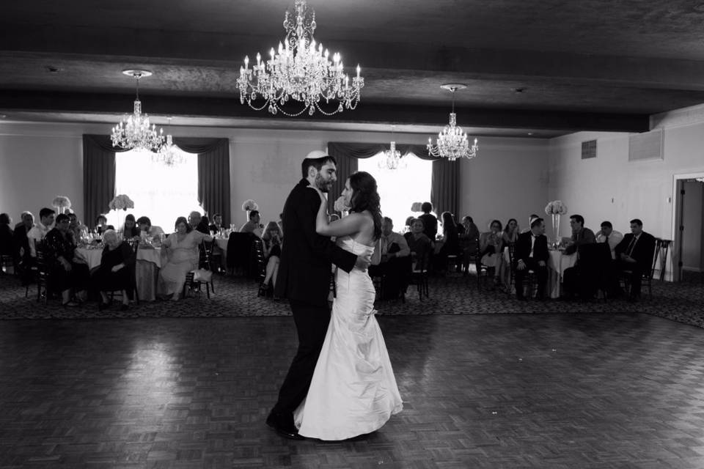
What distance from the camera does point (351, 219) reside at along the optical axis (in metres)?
3.58

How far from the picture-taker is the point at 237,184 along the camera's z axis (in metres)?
15.9

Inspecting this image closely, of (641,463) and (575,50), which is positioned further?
(575,50)

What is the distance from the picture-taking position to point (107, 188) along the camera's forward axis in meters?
15.2

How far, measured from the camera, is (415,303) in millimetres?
8891

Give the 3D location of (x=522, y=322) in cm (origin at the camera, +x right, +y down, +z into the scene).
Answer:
(203, 104, 756)

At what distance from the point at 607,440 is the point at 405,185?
13.4 m

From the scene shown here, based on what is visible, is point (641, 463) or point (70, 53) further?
point (70, 53)

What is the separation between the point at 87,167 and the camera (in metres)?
15.1

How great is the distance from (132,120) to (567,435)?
25.8 feet

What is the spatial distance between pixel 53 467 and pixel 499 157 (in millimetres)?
15492

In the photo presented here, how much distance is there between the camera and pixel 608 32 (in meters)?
6.98

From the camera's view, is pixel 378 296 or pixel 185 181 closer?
pixel 378 296

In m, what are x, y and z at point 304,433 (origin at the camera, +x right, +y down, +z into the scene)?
(-0.27, 1.12, 3.58)

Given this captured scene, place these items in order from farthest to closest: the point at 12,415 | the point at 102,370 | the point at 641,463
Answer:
the point at 102,370 > the point at 12,415 > the point at 641,463

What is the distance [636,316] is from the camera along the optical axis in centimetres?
805

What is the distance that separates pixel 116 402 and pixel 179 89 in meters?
7.32

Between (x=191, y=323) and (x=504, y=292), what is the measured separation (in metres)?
5.17

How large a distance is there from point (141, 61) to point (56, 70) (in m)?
2.54

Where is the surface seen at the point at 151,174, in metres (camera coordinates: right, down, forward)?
(-4.96, -1.50, 15.70)

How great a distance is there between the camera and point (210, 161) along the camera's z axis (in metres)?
15.7

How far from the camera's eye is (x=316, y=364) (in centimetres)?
361

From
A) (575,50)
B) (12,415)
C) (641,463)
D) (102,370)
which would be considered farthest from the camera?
(575,50)
